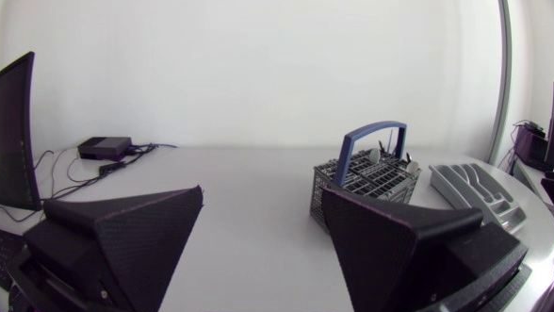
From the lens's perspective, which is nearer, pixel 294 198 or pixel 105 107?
pixel 294 198

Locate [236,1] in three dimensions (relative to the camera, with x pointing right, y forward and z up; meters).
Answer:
(-0.132, 0.571, 0.516)

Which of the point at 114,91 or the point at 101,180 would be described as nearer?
the point at 101,180

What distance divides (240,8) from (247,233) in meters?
0.672

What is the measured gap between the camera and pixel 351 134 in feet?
1.090

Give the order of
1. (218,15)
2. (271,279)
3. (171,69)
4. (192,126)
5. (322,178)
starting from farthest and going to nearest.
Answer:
(192,126), (171,69), (218,15), (322,178), (271,279)

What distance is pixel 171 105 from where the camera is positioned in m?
0.713

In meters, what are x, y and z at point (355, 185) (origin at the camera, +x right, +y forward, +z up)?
(0.140, 0.360, -0.054)

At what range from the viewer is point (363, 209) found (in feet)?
0.214

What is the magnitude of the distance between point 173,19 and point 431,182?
3.389ft

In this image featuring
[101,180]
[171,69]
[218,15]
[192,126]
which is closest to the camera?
[101,180]

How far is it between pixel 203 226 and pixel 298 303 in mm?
247

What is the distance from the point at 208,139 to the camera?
0.782 m

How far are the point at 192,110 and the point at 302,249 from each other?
0.608 metres

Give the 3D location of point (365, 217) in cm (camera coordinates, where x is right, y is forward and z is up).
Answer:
(2.9, 6.4, -2.0)

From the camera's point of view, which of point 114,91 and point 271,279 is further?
point 114,91

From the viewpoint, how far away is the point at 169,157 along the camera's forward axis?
68.9 centimetres

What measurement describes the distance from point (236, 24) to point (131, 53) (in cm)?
42.9

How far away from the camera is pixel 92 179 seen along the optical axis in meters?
0.486

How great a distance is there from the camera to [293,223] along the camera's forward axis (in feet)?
1.435

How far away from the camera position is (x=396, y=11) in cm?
59.9

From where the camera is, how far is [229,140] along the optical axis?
2.590 ft

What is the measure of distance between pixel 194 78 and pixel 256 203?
0.488 m
